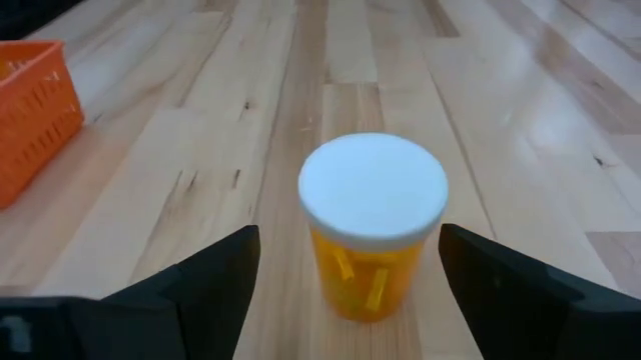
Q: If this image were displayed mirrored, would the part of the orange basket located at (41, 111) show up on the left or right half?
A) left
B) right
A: B
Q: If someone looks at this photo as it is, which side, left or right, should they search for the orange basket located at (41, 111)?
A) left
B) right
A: A
